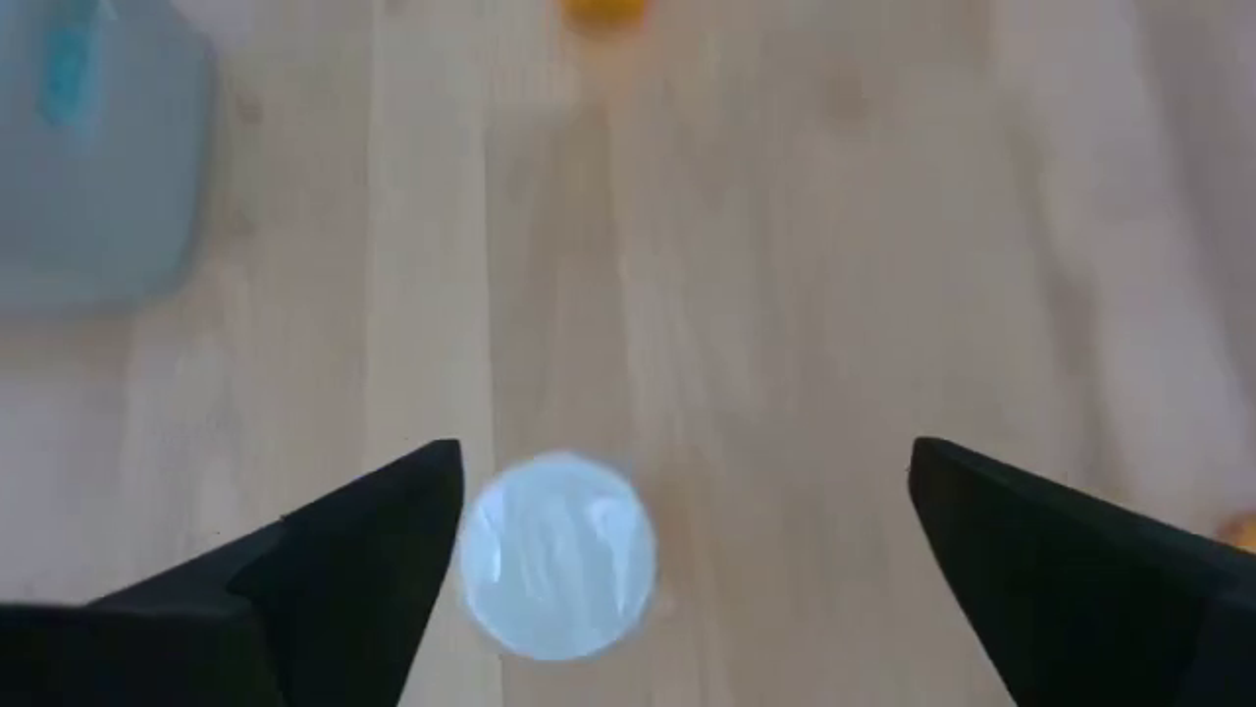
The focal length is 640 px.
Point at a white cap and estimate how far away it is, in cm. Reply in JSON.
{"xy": [556, 546], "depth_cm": 14.2}
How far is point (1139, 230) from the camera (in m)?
0.205
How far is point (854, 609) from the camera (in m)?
0.192
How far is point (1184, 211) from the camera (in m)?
0.205
